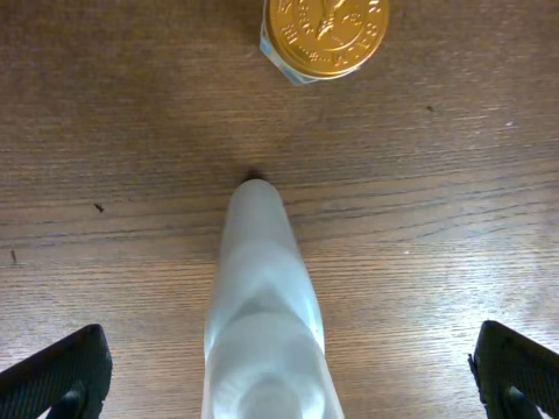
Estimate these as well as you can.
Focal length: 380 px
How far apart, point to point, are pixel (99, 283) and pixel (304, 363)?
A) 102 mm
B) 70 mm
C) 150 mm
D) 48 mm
C) 150 mm
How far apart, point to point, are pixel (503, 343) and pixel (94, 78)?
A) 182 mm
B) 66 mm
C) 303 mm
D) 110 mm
A) 182 mm
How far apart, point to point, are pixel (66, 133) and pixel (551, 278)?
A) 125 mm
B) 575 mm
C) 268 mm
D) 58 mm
C) 268 mm
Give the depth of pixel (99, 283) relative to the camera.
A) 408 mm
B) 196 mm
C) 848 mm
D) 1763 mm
B) 196 mm
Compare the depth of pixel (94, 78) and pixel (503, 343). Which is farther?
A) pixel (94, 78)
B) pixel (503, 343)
A) pixel (94, 78)
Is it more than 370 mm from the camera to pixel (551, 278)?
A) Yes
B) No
B) No
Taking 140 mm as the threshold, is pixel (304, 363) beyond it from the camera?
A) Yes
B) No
B) No
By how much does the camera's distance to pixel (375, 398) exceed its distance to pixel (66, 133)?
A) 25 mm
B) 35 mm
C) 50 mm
C) 50 mm
